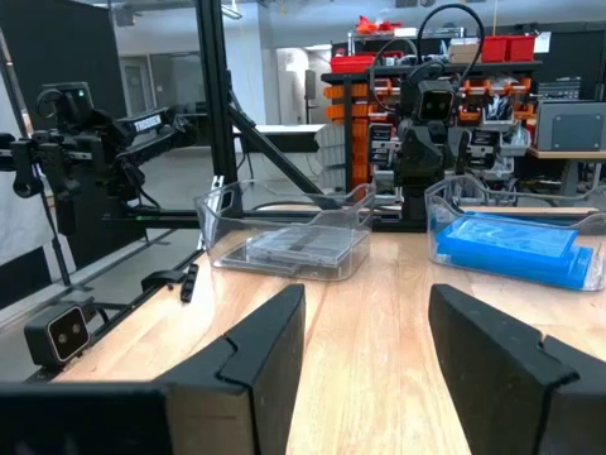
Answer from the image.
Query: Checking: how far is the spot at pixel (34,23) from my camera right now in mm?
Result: 2470 mm.
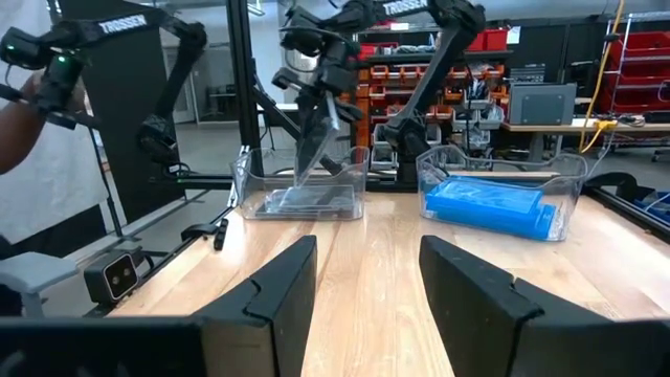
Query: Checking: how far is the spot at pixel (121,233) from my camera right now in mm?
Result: 2580 mm.
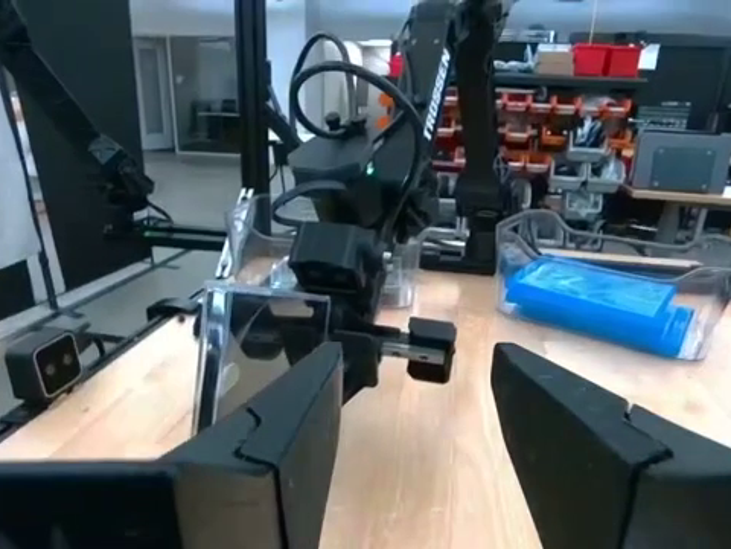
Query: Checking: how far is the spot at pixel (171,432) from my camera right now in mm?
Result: 362 mm.
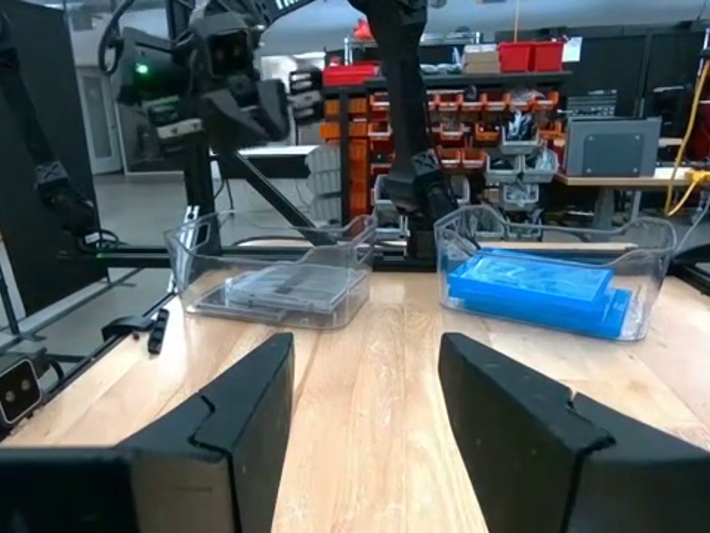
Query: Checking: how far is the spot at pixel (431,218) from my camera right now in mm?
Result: 729 mm.
